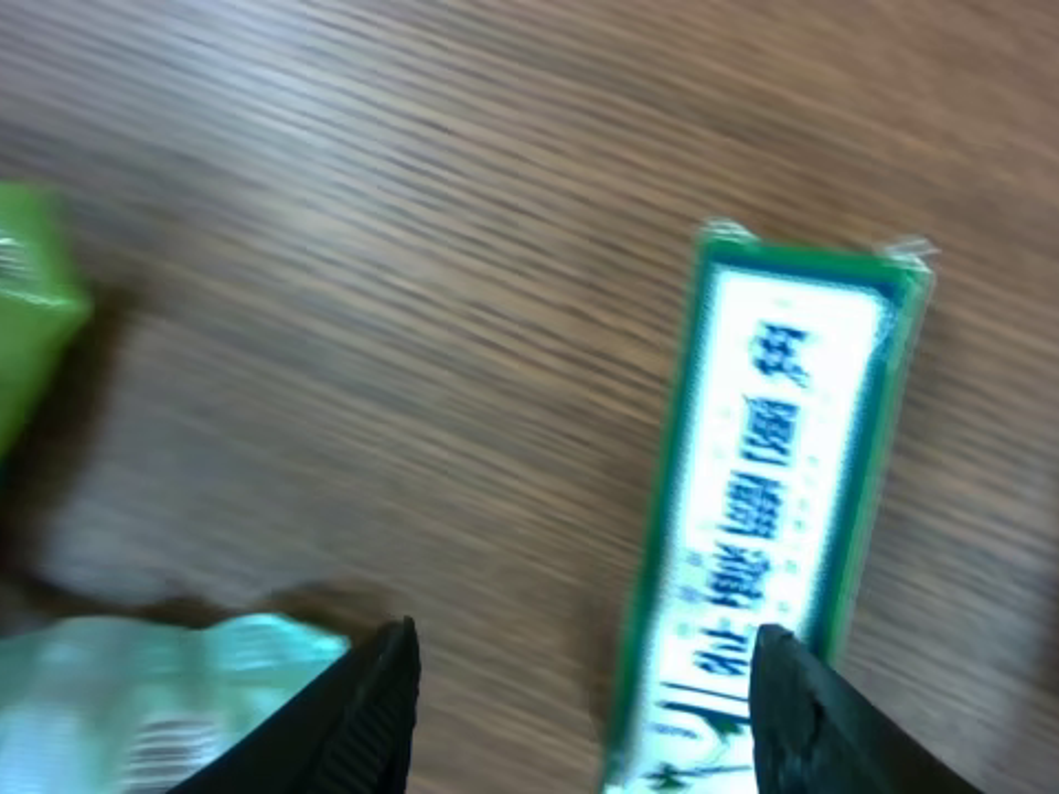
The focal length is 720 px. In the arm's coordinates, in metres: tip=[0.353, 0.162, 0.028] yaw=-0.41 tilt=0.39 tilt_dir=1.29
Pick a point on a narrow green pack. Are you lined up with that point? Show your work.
Narrow green pack: pixel (801, 316)
Going straight down, the gripper lands at: (593, 574)
Gap right in the image ≈ 0.032 m
Gap up in the image ≈ 0.045 m
Image right, in the arm's axes = (cos(yaw), sin(yaw)) = (cos(-0.41), sin(-0.41)) = (0.917, -0.399)
Image up, in the arm's axes = (-sin(yaw), cos(yaw)) = (0.399, 0.917)
Move = gap right × image right + gap up × image up = 0.032 × (0.917, -0.399) + 0.045 × (0.399, 0.917) = (0.047, 0.028) m
New position = tip + move = (0.353, 0.162) + (0.047, 0.028) = (0.400, 0.190) m
Distance to move = √(0.047² + 0.028²) = 0.055 m
Lined up (within 0.02 m)? 0.055 ≥ 0.02, so no
